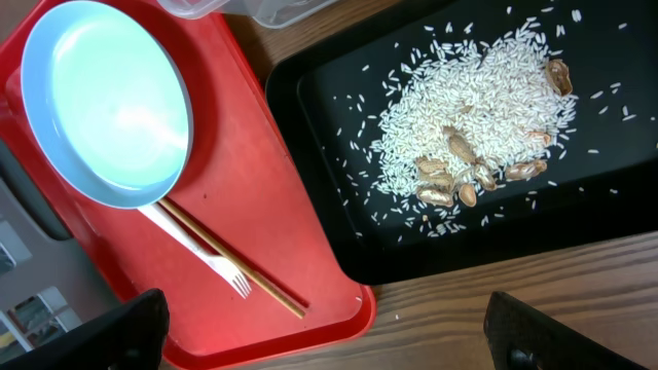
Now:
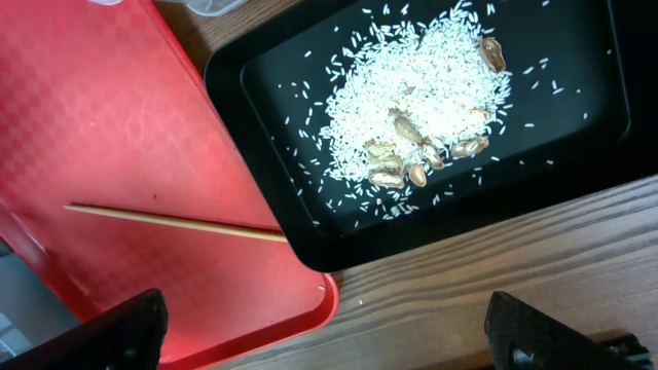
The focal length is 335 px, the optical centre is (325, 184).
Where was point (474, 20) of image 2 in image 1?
[541, 41]
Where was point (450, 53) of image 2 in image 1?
[513, 74]
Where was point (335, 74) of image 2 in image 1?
[391, 89]
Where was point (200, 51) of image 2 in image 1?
[262, 61]
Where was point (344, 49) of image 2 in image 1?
[403, 65]
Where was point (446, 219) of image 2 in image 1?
[495, 241]
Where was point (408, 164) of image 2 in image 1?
[459, 183]
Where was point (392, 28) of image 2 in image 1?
[453, 46]
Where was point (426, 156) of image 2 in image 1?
[478, 176]
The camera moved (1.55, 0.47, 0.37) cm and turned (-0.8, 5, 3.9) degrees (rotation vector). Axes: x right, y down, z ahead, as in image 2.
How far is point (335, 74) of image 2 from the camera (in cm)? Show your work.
Same point in image 1: (391, 89)
Lens distortion: small
With the camera's turn undone = (391, 89) rotated by (0.8, -5, -3.9) degrees = (355, 82)
Shift in x = 355 - 335 = 20 px
Pixels from centre = 355 - 325 = 30 px
Depth = (focal length · move right - pixels from centre · move ahead) / shift = (335 · 1.55 - 30 · 0.37) / 20 = (519.25 - 11.1) / 20 = 508.15 / 20 = 25.4 cm
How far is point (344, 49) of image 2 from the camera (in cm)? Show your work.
Same point in image 1: (403, 65)
Lens distortion: small
With the camera's turn undone = (403, 65) rotated by (0.8, -5, -3.9) degrees = (365, 58)
Shift in x = 365 - 344 = 21 px
Pixels from centre = 365 - 325 = 40 px
Depth = (focal length · move right - pixels from centre · move ahead) / shift = (335 · 1.55 - 40 · 0.37) / 21 = (519.25 - 14.8) / 21 = 504.45 / 21 = 24.0 cm
